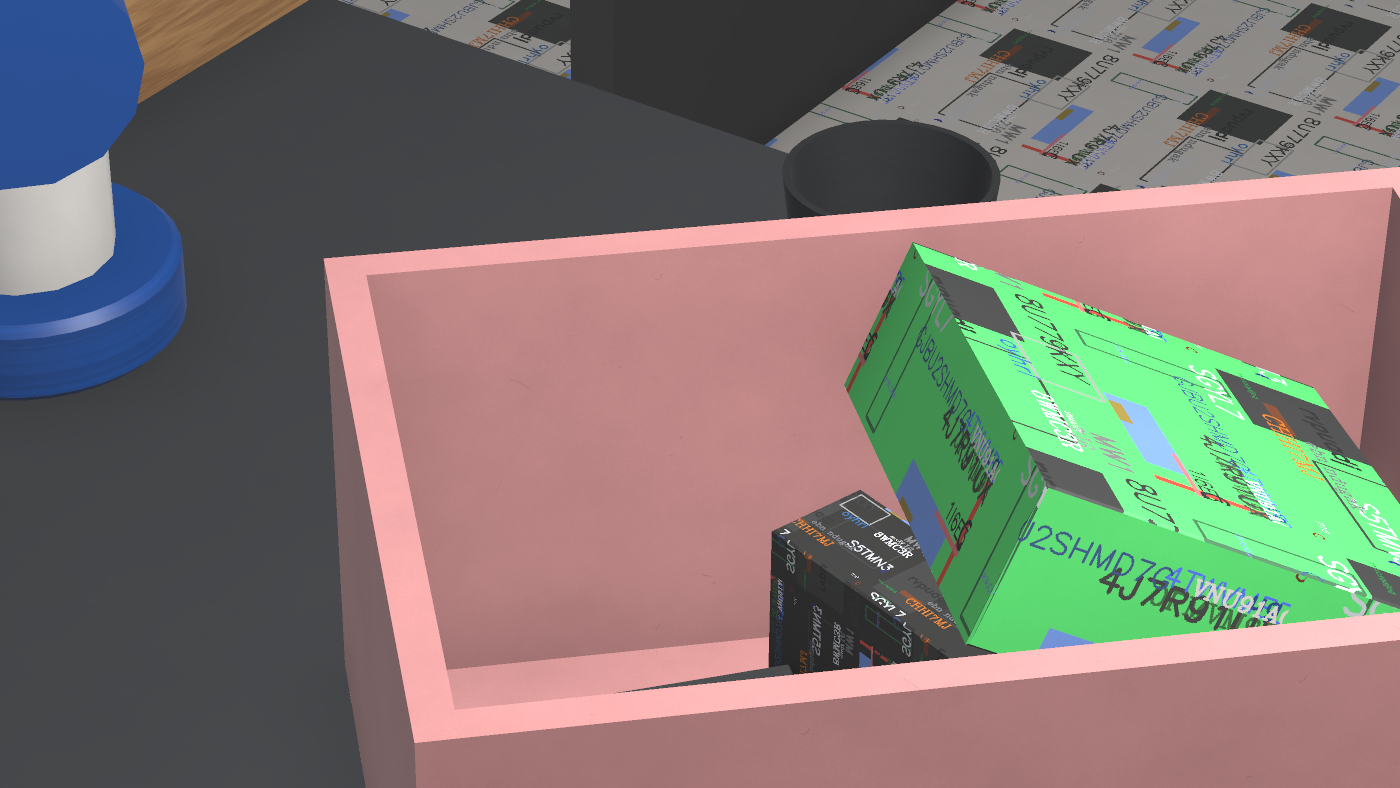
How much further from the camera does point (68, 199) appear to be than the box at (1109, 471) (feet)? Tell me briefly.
The gap is 1 ft.
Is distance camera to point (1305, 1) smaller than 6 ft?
no
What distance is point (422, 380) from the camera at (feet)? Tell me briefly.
4 ft.
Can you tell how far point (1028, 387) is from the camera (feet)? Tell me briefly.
Point (1028, 387) sits about 4 ft away.
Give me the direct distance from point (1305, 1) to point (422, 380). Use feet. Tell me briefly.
Just about 8 ft.
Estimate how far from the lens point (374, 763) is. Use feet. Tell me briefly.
About 4 ft.
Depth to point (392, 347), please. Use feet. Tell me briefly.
It's about 4 ft away.
